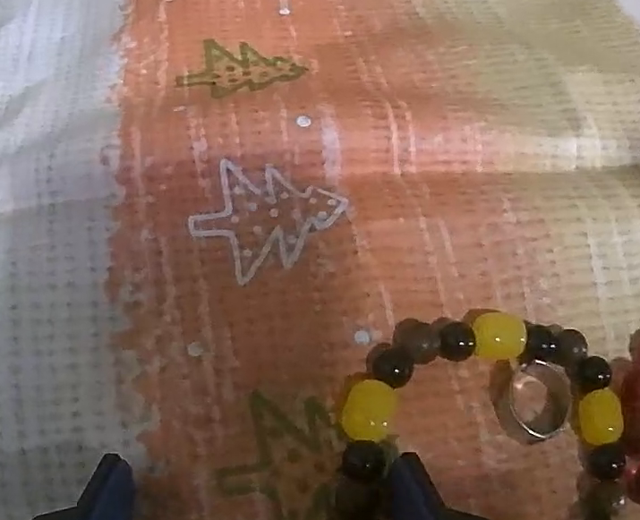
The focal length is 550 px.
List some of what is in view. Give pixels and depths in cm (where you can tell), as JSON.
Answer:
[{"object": "striped woven blanket", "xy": [35, 298], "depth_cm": 12.5}, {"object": "small silver ring", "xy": [536, 410]}]

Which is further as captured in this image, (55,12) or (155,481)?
(55,12)

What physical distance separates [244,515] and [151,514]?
20 mm

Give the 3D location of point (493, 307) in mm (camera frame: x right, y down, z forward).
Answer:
(45, 11, 136)

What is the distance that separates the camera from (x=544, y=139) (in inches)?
6.44

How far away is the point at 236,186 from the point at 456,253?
61 mm

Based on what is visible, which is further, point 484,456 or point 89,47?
point 89,47

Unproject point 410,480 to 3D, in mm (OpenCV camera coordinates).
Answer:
(18, 42, 99)

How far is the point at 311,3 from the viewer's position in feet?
0.631

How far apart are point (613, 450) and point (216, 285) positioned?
0.358 ft

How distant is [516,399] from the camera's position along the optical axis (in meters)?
0.125

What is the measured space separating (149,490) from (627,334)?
13.0 centimetres

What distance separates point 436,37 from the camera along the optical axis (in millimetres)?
186

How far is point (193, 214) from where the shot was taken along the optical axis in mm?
142

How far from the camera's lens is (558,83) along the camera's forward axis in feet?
0.581

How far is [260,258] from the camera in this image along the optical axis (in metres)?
0.138

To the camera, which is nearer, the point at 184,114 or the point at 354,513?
the point at 354,513

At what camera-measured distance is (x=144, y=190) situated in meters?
0.144
